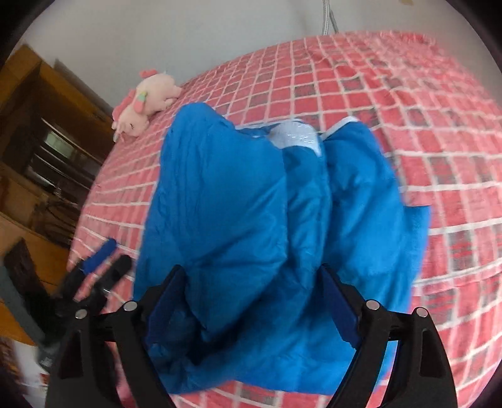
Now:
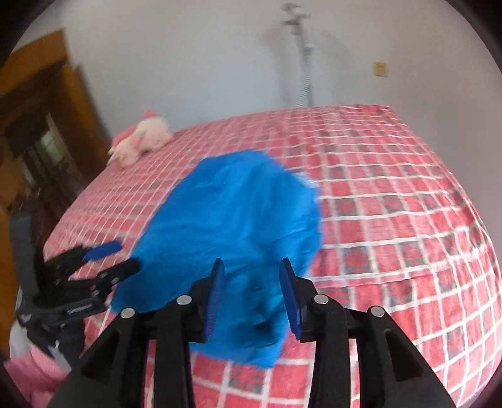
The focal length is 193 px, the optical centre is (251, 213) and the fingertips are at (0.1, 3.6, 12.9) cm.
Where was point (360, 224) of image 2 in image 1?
[460, 197]
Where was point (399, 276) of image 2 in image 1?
[492, 270]
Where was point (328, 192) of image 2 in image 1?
[418, 146]
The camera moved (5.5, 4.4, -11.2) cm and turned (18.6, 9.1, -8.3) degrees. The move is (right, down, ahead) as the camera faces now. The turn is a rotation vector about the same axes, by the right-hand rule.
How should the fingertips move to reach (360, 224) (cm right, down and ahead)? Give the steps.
Match in image 1: (460, 197)
Lens distortion: large, but it mostly cancels out here
Corrected for the turn = (460, 197) rotated by (-18.6, -9.1, 8.3) degrees = (406, 284)
Shift in y = 284 - 224 = 60 px
Pixels from centre = 284 - 213 = 71 px
Depth = (focal length × move down - pixels from centre × move ahead) / shift = (193 × 4.4 - 71 × (-11.2)) / 60 = (849.2 - (-795.2)) / 60 = 1644.4 / 60 = 27.4 cm
Right of the camera ≈ 17.6 cm
Down from the camera ≈ 1.7 cm
Offset = (right, down, depth) - fingertips = (17.6, 1.7, 27.4) - (0.1, 3.6, 12.9) = (17.5, -1.9, 14.5) cm
Between the fingers? no
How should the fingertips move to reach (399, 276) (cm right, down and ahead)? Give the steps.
Match in image 1: (492, 270)
Lens distortion: too large to triangulate
Depth ≈ 19.1 cm
Right of the camera ≈ 19.7 cm
Down from the camera ≈ 8.3 cm
Offset = (right, down, depth) - fingertips = (19.7, 8.3, 19.1) - (0.1, 3.6, 12.9) = (19.6, 4.7, 6.2) cm
Between the fingers? no
